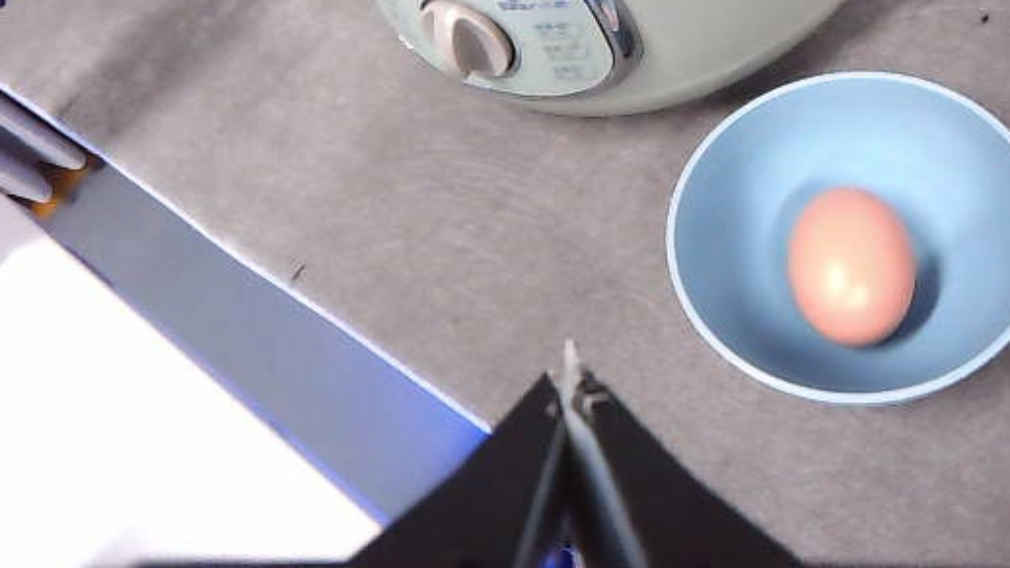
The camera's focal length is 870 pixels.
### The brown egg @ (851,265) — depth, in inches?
I'd estimate 11.9 in.

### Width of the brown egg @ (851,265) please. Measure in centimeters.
Something like 4.4 cm.

